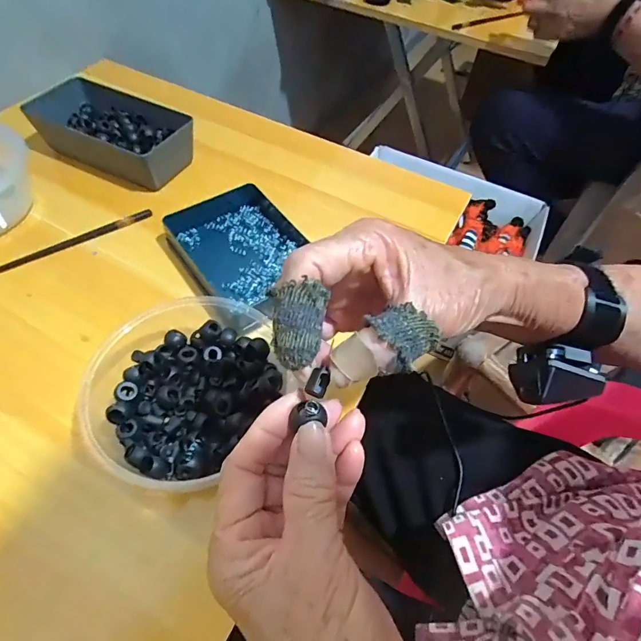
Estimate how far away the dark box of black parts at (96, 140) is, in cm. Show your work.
Endpoints: (22, 103), (190, 164)
Actual span ~ 21.3 cm
Apparent span = sqrt((190 - 22)**2 + (164 - 103)**2) = 179 px
Focal length ~ 420 px
Depth = focal length * actual span / apparent span = 420 * 21.3 / 179 = 50.0 cm
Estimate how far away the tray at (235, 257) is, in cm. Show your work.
Endpoints: (169, 214), (267, 314)
Actual span ~ 14.0 cm
Apparent span = sqrt((267 - 169)**2 + (314 - 214)**2) = 140 px
Depth = focal length * actual span / apparent span = 420 * 14.0 / 140 = 42.0 cm
